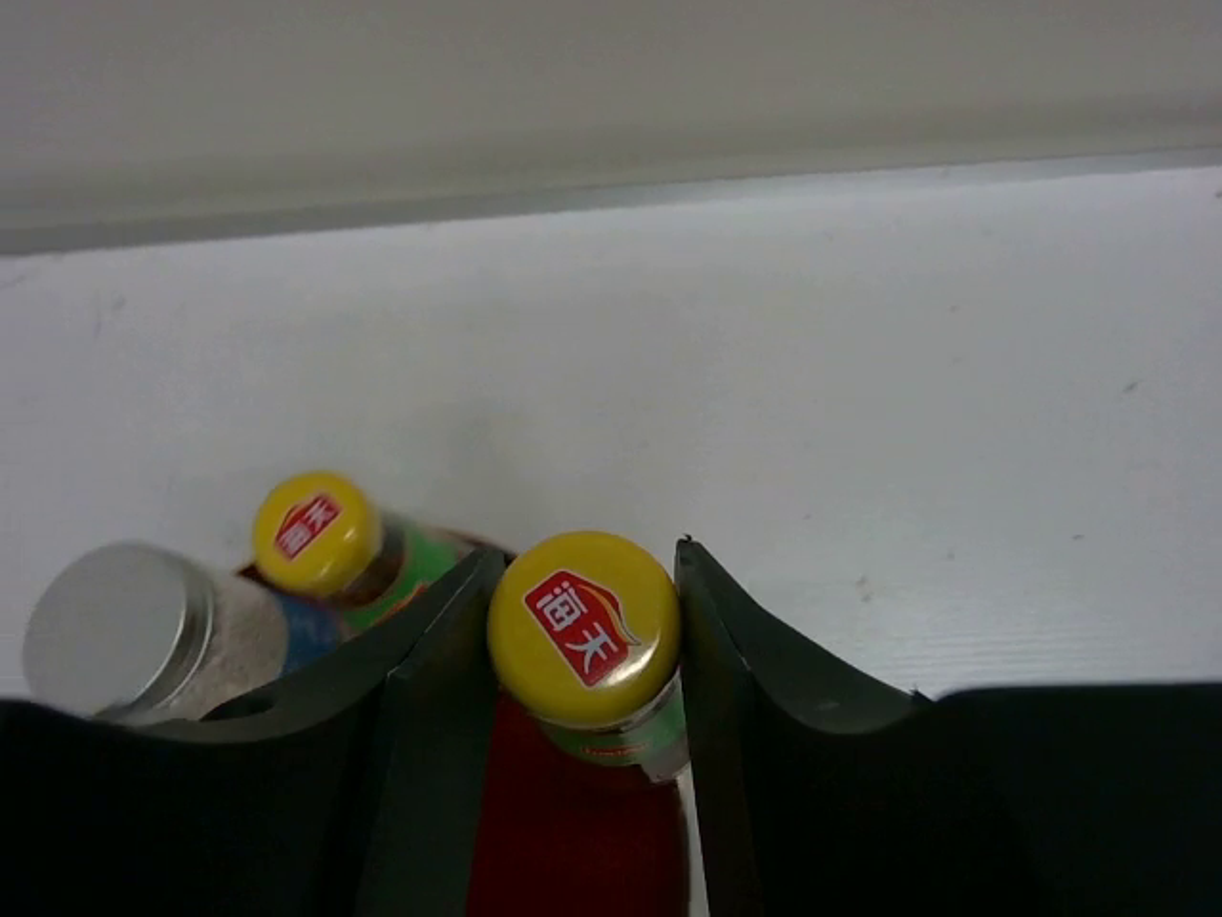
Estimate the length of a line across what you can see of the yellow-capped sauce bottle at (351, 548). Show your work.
Physical size ≈ 3.0 cm
Opposite edges: (321, 603), (375, 506)
Size in pixels = √((375 − 321)² + (603 − 506)²) = 111 px
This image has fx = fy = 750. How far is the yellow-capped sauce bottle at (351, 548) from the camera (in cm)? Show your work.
Depth = focal length × physical size ÷ size in pixels = 750 × 3.0 ÷ 111 = 20.3 cm
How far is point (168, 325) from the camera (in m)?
0.482
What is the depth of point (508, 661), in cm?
12.0
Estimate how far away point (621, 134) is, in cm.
46.6
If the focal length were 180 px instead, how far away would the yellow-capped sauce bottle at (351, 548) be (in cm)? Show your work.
Depth = focal length × physical size ÷ size in pixels = 180 × 3.0 ÷ 111 = 4.9 cm
